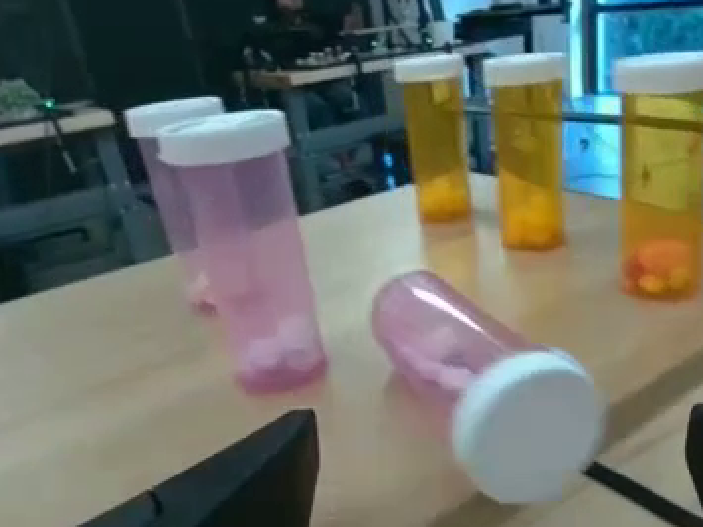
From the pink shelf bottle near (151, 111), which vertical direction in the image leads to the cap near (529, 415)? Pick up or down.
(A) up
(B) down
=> B
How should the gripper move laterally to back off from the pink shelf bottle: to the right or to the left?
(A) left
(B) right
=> B
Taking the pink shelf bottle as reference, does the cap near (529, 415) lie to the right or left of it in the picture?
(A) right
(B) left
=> A
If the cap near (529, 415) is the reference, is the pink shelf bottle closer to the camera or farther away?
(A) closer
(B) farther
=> B
